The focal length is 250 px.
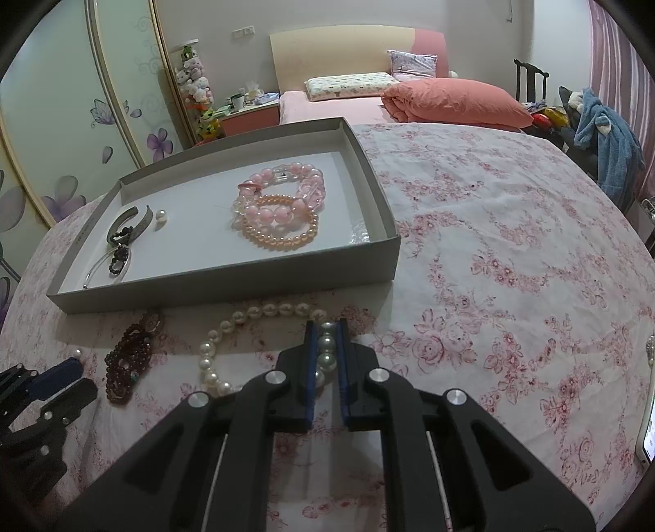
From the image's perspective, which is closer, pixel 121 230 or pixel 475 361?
pixel 475 361

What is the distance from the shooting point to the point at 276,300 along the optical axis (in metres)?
0.146

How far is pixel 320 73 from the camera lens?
5.197 feet

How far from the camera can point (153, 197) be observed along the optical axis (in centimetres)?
26.1

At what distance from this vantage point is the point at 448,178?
0.215 m

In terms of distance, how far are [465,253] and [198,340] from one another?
184 mm

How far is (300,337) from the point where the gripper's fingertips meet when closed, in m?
0.016

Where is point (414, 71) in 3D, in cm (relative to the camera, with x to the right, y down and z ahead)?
(71.6, -159.0, 148.4)

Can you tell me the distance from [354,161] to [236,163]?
0.144 m

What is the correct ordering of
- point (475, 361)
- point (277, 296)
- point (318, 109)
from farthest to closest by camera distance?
1. point (318, 109)
2. point (277, 296)
3. point (475, 361)

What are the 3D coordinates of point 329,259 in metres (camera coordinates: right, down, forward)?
(0.002, -0.004, 0.125)

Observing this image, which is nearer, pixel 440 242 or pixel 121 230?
pixel 440 242

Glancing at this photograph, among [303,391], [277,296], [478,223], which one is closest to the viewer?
[303,391]

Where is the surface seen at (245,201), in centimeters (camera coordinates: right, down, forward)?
(-6.9, -5.5, 20.0)

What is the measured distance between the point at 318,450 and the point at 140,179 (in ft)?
1.233

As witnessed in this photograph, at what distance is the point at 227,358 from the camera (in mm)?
127

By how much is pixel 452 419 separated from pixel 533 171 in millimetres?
331

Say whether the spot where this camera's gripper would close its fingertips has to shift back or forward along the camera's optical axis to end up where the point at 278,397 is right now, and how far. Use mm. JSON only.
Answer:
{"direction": "back", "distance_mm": 57}

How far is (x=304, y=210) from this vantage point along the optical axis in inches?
7.30

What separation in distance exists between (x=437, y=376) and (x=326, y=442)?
0.206 feet

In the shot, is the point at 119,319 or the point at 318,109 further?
the point at 318,109

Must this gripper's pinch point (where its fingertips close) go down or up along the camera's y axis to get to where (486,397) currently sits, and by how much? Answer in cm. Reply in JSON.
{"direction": "down", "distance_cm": 3.0}

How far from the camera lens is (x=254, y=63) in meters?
1.487

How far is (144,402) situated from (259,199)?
178 millimetres

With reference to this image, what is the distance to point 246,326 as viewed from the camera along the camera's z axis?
0.457ft

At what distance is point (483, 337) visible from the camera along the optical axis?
11.7 cm

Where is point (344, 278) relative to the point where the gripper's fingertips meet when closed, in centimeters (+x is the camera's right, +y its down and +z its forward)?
(0.9, -3.0, 1.0)
